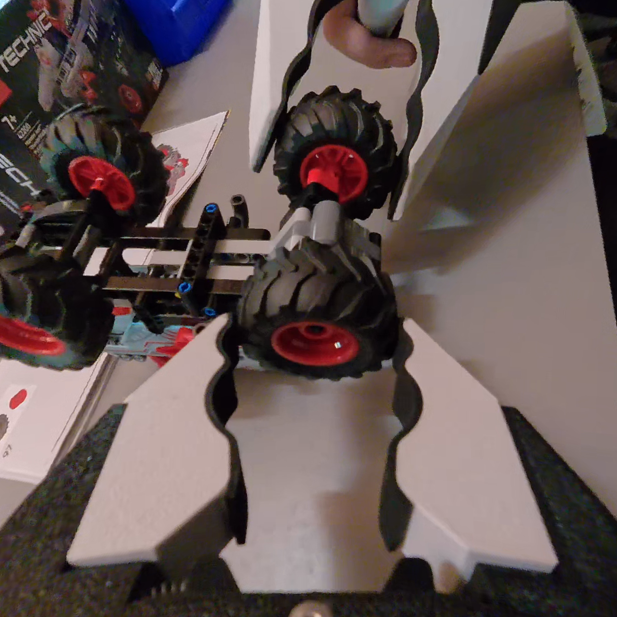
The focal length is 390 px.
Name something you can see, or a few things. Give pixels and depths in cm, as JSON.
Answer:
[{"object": "instruction booklet", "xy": [18, 428], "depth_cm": 26.5}, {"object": "Lego box", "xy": [3, 99], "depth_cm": 36.1}, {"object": "grey table", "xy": [502, 299], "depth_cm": 19.9}]

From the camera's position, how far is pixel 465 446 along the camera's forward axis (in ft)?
0.254

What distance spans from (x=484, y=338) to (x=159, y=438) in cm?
16.1

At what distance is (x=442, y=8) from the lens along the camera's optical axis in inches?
6.80

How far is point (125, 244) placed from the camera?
0.196 m

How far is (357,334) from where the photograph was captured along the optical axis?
0.396ft

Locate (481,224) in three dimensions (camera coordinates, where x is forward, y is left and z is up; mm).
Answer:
(233, -100, 45)

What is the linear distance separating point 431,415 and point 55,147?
196 mm

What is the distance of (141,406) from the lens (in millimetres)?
90

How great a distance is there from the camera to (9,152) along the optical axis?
1.204 feet

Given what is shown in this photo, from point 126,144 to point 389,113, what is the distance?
0.727 ft

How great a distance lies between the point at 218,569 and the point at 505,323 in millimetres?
178

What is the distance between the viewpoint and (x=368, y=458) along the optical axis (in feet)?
0.565

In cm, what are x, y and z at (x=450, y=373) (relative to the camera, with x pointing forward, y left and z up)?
(10.2, -3.8, -1.9)

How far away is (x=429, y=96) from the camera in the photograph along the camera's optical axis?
175mm
